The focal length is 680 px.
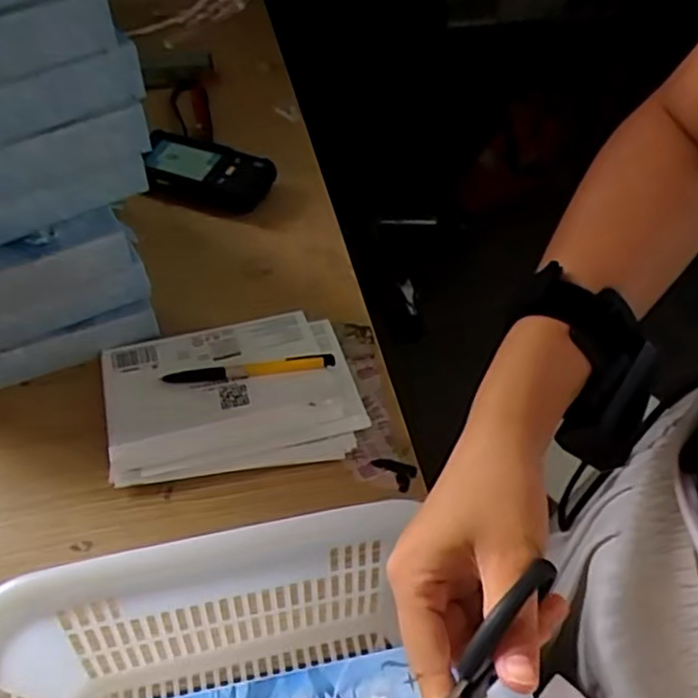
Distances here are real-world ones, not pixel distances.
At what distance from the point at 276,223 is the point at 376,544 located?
0.418m

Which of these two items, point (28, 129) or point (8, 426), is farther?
point (8, 426)

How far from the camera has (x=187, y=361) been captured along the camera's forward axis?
574mm

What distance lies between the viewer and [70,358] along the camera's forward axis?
57.4cm

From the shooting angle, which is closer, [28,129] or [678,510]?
[678,510]

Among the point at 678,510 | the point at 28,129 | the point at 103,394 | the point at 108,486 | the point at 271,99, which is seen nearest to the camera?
the point at 678,510

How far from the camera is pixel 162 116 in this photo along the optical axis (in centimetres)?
94.3

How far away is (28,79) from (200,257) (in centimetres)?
25.0

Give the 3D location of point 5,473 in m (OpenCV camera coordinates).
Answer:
(-0.260, 0.094, 0.513)

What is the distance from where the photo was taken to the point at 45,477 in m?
0.510

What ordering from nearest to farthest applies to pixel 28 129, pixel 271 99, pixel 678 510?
pixel 678 510
pixel 28 129
pixel 271 99

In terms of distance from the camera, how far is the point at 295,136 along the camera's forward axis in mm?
909

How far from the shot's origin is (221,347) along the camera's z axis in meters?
0.587

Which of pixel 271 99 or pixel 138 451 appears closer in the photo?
pixel 138 451

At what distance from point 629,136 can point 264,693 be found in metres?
0.333

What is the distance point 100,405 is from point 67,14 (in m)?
0.287

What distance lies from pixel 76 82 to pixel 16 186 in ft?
0.280

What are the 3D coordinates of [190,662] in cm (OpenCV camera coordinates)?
(-9.8, 19.3, 41.8)

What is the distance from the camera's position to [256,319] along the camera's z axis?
2.004 feet

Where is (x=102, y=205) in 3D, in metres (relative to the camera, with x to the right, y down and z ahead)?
(-0.194, -0.113, 0.534)

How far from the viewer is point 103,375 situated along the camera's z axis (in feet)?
1.859

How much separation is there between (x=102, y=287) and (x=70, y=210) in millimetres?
65

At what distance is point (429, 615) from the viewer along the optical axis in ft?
0.885
